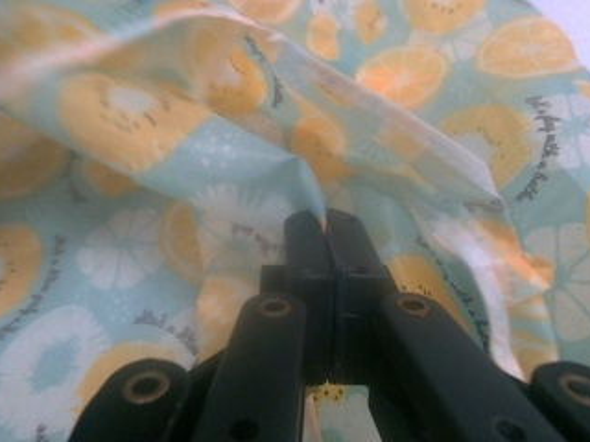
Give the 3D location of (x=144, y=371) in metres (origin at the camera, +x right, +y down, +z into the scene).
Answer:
(-0.023, 0.023, 0.060)

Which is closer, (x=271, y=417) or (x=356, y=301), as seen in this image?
(x=271, y=417)

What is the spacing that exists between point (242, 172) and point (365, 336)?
5.8 cm

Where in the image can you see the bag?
(122, 118)

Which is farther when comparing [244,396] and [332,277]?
[332,277]

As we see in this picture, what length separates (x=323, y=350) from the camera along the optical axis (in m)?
0.09

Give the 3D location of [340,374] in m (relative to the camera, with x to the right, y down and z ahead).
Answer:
(0.009, 0.032, 0.084)

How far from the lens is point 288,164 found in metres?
0.11

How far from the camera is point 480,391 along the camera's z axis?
0.06 m

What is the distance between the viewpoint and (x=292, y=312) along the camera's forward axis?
0.07 metres

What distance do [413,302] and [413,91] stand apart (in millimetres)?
137

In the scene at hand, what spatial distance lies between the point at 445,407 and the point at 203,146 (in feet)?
0.30

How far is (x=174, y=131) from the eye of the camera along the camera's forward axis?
0.380 ft

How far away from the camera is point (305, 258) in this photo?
0.293 feet

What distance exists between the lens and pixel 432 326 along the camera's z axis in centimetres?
7.0

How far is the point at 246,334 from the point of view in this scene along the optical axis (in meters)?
0.07

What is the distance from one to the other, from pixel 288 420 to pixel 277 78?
0.11m
